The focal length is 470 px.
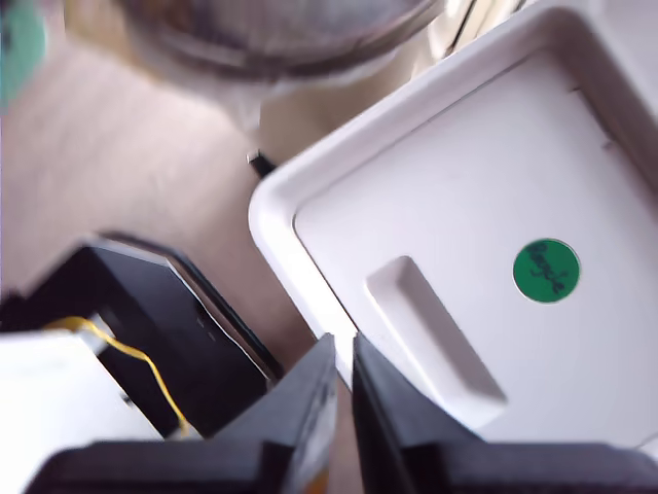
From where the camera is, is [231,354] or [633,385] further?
[231,354]

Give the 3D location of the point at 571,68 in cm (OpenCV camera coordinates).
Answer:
(12.8, -9.7, 25.7)

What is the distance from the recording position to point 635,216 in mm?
254

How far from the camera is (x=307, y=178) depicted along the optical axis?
0.802ft

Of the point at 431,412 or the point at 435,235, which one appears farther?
the point at 435,235

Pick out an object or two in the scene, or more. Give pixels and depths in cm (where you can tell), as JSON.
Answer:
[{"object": "sticker", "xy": [546, 270], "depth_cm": 25.6}, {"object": "slot handle", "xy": [432, 329], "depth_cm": 26.1}, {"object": "lid", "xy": [452, 196], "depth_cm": 25.9}, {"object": "yellow wire", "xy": [155, 372]}]

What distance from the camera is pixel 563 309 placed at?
255 mm

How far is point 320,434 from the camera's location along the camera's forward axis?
4.03 inches

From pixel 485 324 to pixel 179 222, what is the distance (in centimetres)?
80.6

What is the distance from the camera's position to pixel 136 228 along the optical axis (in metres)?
0.961

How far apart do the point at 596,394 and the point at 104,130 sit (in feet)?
3.294

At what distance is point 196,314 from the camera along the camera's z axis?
84.7cm

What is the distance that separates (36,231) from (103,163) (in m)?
0.199

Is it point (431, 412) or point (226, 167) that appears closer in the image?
point (431, 412)

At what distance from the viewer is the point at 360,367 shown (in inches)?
4.28

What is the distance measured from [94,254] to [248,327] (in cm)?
30.0

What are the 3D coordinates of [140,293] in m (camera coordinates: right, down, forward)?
(-0.339, 0.082, 0.816)

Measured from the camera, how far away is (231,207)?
0.943 metres
